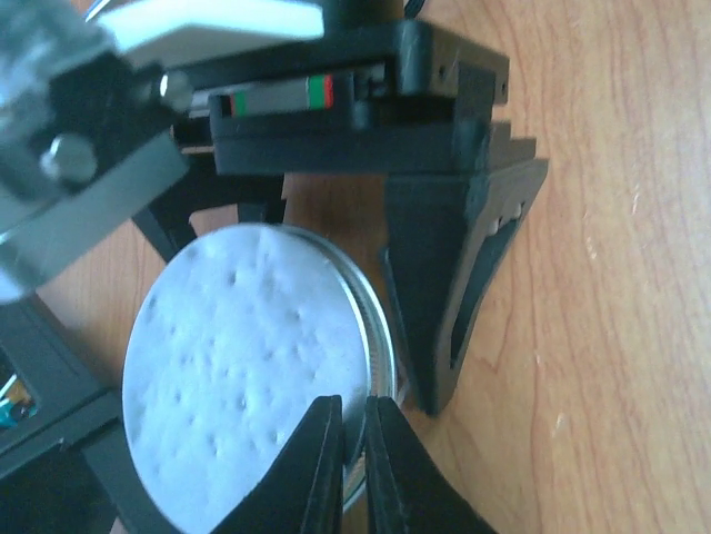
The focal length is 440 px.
<question>Estimate how far from the lens the spot at pixel (x=639, y=282) is.
a: 239 mm
b: 833 mm
c: 128 mm
d: 446 mm</question>
<answer>c</answer>
<question>In the actual world, the spot at pixel (x=639, y=282) is how far from the spot at pixel (x=409, y=283)?
a: 322 mm
b: 79 mm
c: 160 mm
d: 39 mm</question>
<answer>b</answer>
<question>What's the depth of the spot at pixel (x=173, y=45) in this frame?
a: 78 mm
b: 166 mm</question>
<answer>a</answer>
<question>In this image, which is closer: the spot at pixel (x=26, y=309) or the spot at pixel (x=409, y=283)?
a: the spot at pixel (x=26, y=309)
b: the spot at pixel (x=409, y=283)</question>
<answer>b</answer>
<question>How far would I have to move to get from the spot at pixel (x=26, y=309) to the spot at pixel (x=578, y=229) in a straight line?
a: 269 mm
b: 531 mm</question>
<answer>a</answer>
<question>whether the spot at pixel (x=578, y=229) is farther from the viewer than the spot at pixel (x=66, y=494)
a: Yes
b: No</question>
<answer>b</answer>
<question>How far is the spot at pixel (x=542, y=306) from me, looking through this camera?
a: 282 mm
b: 140 mm
c: 569 mm</question>
<answer>b</answer>
